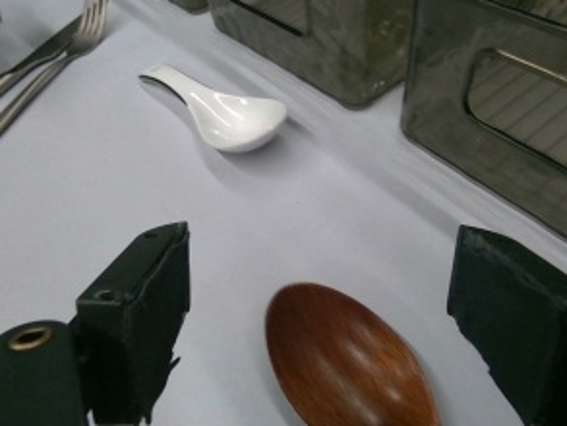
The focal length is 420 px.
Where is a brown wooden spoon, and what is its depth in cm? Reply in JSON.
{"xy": [347, 368], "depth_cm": 14.1}
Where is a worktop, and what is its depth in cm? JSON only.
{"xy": [14, 258], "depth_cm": 20.3}
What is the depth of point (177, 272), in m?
0.087
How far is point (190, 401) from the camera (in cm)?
14.9
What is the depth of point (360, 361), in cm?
14.1
